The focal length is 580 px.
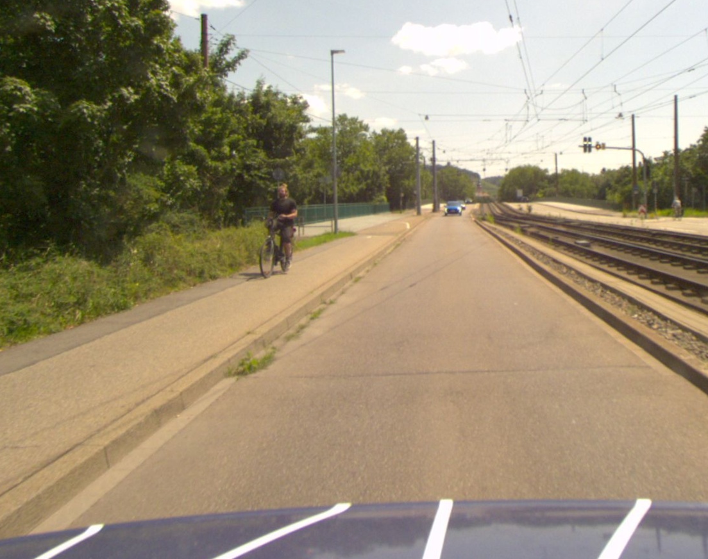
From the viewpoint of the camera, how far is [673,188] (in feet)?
188

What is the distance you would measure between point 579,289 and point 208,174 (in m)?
22.3

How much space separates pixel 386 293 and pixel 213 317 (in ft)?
12.2

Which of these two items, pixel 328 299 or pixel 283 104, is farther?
pixel 283 104

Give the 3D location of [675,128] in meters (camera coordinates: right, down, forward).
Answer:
(30.87, -14.26, 50.67)

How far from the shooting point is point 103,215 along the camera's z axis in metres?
10.7

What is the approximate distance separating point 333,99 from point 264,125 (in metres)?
6.50

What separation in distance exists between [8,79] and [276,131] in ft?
80.9

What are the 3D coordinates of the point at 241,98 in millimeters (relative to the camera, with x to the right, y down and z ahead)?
(-5779, -9642, 31390)

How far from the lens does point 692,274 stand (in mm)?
10878

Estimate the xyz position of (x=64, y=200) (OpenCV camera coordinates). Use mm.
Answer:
(-4434, -1286, 9943)

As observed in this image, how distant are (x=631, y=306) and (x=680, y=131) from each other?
53.3m

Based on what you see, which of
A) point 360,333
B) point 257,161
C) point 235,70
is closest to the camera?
point 360,333

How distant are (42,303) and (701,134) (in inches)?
2494

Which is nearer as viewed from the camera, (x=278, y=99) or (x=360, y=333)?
(x=360, y=333)

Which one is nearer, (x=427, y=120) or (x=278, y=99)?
(x=278, y=99)

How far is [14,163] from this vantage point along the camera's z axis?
31.6 feet

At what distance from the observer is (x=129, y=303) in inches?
350

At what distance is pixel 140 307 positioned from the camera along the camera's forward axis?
916 cm

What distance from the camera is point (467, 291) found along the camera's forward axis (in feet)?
34.0

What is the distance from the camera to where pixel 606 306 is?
25.4 ft

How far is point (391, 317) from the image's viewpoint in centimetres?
890

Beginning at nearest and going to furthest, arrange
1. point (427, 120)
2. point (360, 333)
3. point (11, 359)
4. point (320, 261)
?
point (11, 359) → point (360, 333) → point (320, 261) → point (427, 120)
